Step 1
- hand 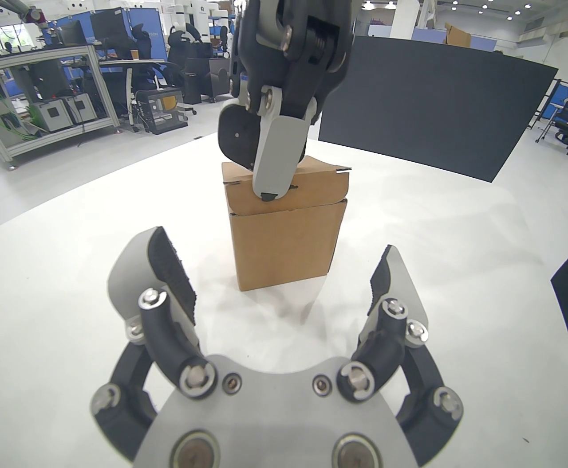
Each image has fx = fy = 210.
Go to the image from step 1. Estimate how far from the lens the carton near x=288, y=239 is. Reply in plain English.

Looks like 159 mm.

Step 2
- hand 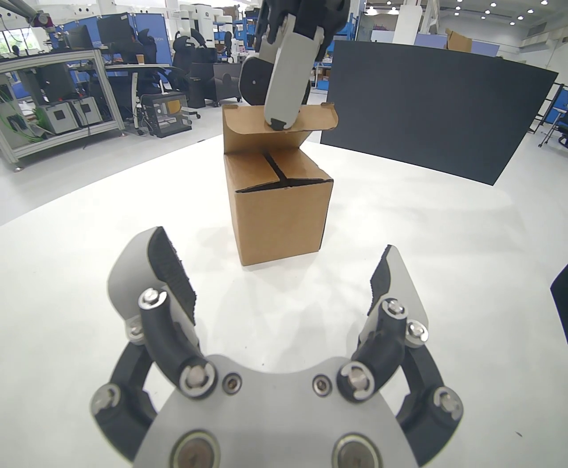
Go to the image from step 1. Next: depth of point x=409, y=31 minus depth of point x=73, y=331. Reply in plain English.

Point x=409, y=31 is farther by 4863 mm.

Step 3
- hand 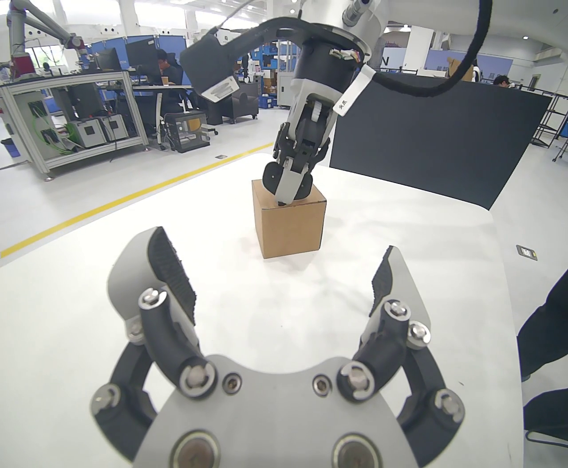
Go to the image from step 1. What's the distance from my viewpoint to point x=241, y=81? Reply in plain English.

Roughly 122 mm.

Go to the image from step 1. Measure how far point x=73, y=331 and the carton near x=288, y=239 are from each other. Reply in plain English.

About 181 mm, straight-line.

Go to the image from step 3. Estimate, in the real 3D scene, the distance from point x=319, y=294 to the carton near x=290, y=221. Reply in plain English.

Approximately 93 mm.

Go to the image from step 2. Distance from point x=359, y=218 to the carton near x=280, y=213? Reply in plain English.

140 mm or so.

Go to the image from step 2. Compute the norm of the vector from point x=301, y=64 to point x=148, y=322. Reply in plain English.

151 mm or so.

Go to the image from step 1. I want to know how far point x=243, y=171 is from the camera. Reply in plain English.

Somewhere near 142 mm.

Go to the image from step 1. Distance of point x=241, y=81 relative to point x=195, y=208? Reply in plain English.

I'd say 185 mm.

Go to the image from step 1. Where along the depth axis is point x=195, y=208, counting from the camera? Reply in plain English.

About 276 mm.

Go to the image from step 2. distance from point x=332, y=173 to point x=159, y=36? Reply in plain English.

Somewhere around 4919 mm.

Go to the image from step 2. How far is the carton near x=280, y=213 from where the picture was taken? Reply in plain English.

Close to 179 mm.

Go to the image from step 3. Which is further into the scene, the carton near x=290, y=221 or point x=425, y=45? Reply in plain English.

My answer is point x=425, y=45.

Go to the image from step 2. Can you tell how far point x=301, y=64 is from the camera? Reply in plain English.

120 mm from the camera.

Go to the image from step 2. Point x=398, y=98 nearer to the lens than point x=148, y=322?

no

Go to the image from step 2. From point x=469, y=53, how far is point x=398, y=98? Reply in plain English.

Around 243 mm.

